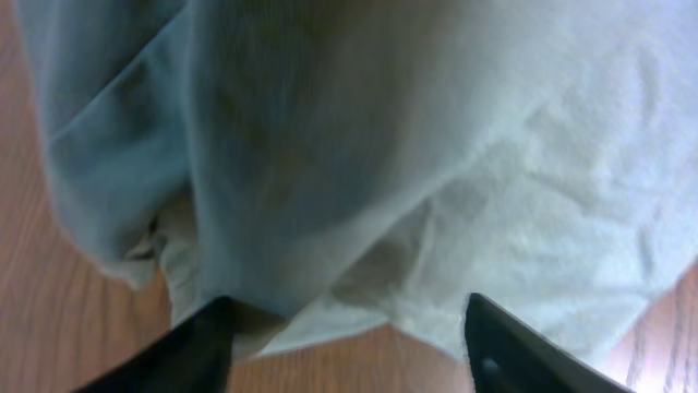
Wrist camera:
The front-to-back separation from the spot at pixel (x=507, y=321) back to the spot at pixel (x=44, y=317) is 0.155 metres.
From the lens, the spot at pixel (x=63, y=302) is about 0.231 metres away.
Between the spot at pixel (x=552, y=278) and the spot at pixel (x=101, y=300), the object deeper in the scene is the spot at pixel (x=101, y=300).
The camera's distance to the spot at pixel (x=196, y=334) comes out to 0.074 metres.
